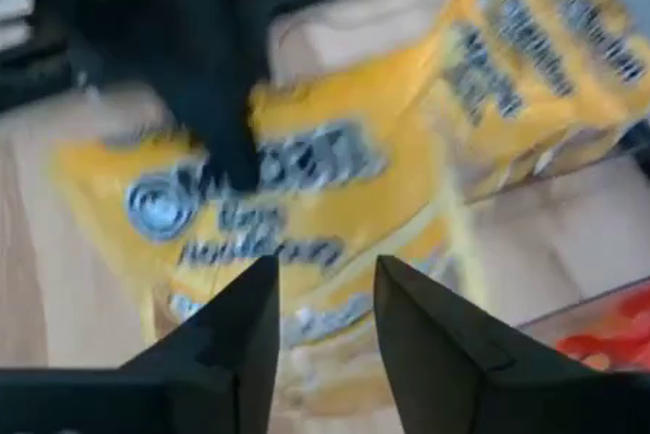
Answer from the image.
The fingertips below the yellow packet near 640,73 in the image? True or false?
True.
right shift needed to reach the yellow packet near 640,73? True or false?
True.
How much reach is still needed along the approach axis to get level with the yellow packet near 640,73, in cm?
21.2 cm.
